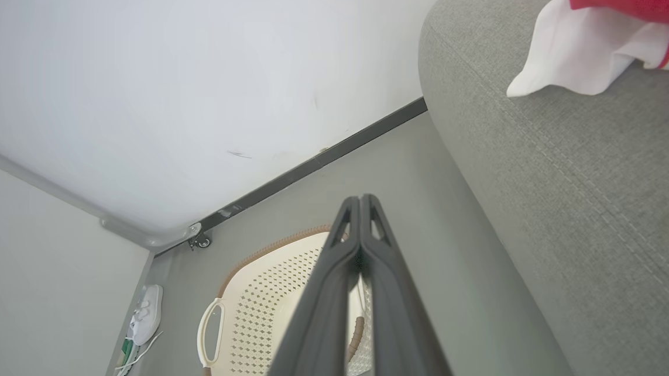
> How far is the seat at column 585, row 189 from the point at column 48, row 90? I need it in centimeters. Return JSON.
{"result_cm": 87.3}
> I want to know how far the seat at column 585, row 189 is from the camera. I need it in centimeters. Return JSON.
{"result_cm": 15.6}
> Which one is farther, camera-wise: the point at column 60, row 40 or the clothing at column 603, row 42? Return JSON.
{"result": "point at column 60, row 40"}
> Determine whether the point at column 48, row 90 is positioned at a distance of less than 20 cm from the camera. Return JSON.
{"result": false}
